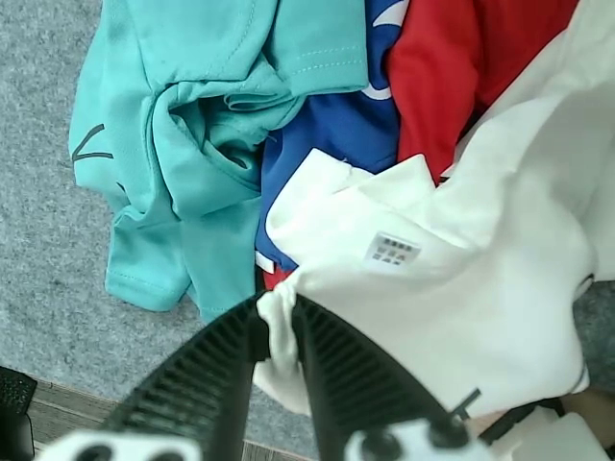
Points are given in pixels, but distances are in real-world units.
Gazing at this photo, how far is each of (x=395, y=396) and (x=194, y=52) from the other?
167mm

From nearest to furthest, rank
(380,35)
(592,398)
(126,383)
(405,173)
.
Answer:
(405,173) → (380,35) → (592,398) → (126,383)

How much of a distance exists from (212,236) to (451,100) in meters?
0.136

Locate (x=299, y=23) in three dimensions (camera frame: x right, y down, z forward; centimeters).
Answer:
(-0.3, -9.0, 18.9)

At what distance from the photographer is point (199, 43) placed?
193mm

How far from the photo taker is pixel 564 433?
0.212m

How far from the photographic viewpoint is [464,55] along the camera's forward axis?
189 mm

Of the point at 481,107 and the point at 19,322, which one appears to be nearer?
the point at 481,107

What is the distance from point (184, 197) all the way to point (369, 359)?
0.133 meters

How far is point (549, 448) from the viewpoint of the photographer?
21.0cm

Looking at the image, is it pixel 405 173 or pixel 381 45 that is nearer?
pixel 405 173

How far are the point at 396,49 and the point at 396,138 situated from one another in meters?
0.040

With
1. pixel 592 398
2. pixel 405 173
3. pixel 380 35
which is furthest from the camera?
pixel 592 398

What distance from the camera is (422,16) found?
19.2cm

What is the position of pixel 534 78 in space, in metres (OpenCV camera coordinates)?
(0.103, -0.069, 0.196)

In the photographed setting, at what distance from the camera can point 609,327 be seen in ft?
0.729

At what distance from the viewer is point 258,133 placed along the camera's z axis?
7.94 inches

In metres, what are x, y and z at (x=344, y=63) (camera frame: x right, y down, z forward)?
(0.016, -0.072, 0.185)

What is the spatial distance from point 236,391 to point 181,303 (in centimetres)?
19.7

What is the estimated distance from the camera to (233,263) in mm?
240

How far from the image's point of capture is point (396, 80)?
0.652ft

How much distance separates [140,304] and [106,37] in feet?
0.501

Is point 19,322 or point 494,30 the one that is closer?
point 494,30
